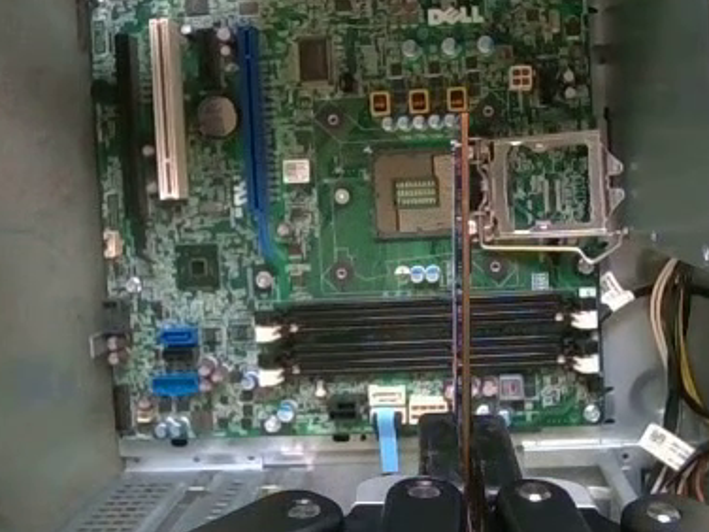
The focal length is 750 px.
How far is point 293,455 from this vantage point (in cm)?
39.3

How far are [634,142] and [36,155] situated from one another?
0.256 metres

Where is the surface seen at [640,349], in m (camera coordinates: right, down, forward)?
(0.141, 0.042, 0.363)

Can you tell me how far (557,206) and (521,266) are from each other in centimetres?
3.4

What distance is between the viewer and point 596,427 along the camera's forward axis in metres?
0.368

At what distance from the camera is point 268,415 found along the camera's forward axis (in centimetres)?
38.2

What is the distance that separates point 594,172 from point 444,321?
100 mm

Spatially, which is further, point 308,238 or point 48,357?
point 308,238

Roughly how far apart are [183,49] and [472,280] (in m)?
0.179

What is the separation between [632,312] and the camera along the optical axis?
1.179ft

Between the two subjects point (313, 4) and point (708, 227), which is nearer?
point (708, 227)

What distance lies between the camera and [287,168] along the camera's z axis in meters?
0.363

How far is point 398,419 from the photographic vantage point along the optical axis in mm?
361

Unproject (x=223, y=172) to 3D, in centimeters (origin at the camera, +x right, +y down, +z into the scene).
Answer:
(-6.4, -4.6, 36.8)

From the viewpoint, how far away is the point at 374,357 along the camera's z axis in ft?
1.199

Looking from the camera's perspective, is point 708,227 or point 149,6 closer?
point 708,227

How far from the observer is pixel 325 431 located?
1.242 ft
